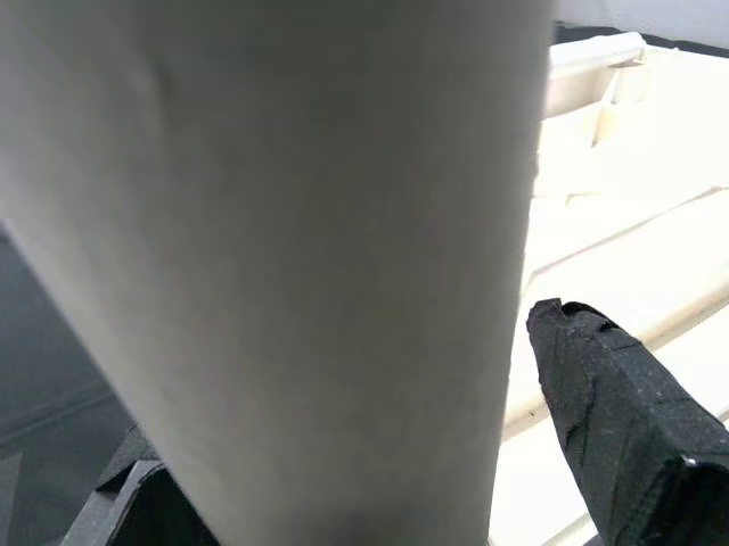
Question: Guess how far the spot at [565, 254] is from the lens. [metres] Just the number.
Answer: 0.201

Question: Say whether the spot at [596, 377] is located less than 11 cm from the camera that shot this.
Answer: yes

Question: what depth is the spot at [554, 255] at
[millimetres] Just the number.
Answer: 201

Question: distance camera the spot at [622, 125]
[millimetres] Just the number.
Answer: 303

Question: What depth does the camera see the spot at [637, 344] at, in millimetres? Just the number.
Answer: 75

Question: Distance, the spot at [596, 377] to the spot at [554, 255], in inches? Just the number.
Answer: 5.4

